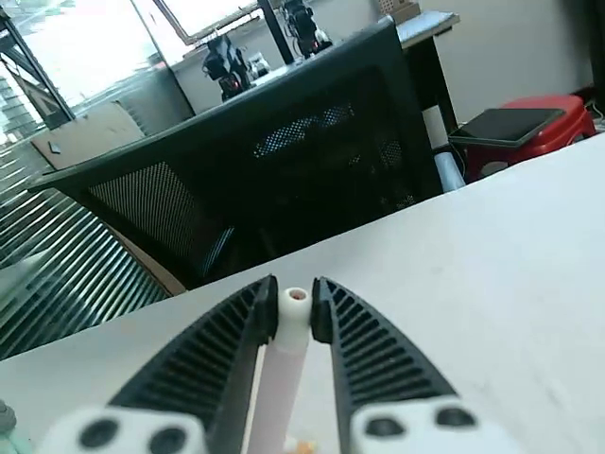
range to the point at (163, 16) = 1737 mm.
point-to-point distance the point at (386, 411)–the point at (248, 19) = 1880 mm.
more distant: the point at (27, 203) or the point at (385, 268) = The point at (27, 203).
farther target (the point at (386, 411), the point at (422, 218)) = The point at (422, 218).
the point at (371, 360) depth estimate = 97 mm.
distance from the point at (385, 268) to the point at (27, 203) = 886 mm.
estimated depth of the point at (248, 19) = 1742 mm.
